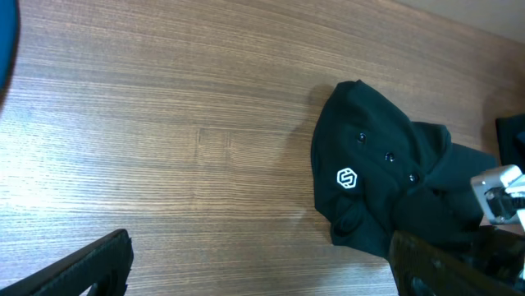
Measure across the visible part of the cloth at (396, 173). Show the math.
Actual span ≈ 17.6 cm
Edges: (356, 248), (424, 123)
Span in the image = √((424 - 356)² + (248 - 123)²) = 142 px
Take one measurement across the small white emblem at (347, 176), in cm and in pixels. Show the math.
Actual span ≈ 2.3 cm
Edges: (347, 168), (347, 188)
Span in the image = 188 - 168 = 20 px
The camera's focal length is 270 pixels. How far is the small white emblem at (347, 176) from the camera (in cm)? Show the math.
Distance from the camera = focal length × actual span / span in the image = 270 × 2.3 / 20 = 31.1 cm
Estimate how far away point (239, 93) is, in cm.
33.9
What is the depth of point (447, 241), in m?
0.260
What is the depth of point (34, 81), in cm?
26.7
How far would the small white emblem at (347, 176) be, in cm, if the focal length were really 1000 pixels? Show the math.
Distance from the camera = focal length × actual span / span in the image = 1000 × 2.3 / 20 = 115.0 cm
